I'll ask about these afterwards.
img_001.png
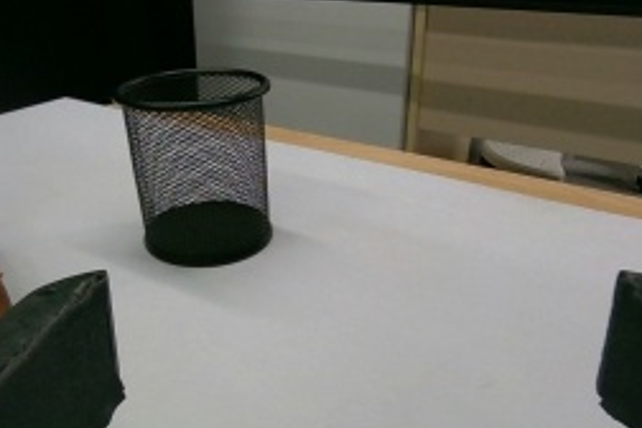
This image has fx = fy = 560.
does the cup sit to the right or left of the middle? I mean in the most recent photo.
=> left
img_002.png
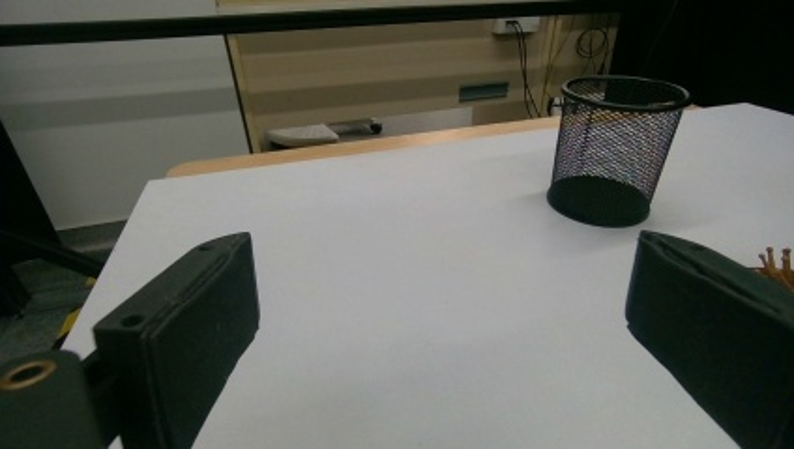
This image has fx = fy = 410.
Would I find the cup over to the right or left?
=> right
